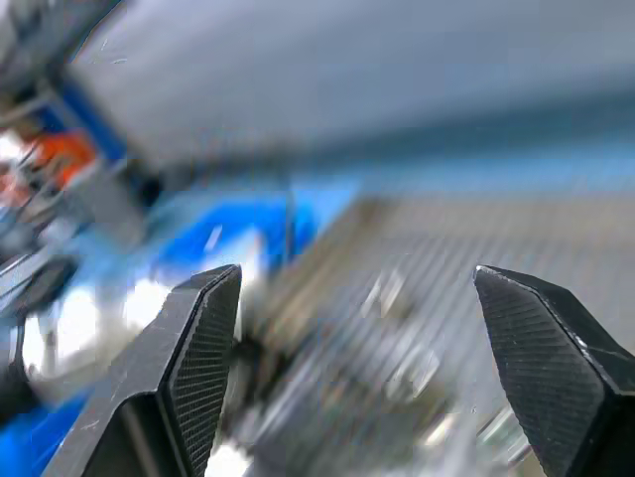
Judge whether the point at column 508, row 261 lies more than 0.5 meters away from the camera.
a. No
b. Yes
a
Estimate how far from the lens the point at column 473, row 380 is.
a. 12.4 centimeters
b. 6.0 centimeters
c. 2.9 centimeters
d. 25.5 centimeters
d
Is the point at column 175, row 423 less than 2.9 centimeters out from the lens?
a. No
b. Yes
a
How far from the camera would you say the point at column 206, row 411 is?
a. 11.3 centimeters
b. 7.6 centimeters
b
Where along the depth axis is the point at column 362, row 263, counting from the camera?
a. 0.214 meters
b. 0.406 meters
b
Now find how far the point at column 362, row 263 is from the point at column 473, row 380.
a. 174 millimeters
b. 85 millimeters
a
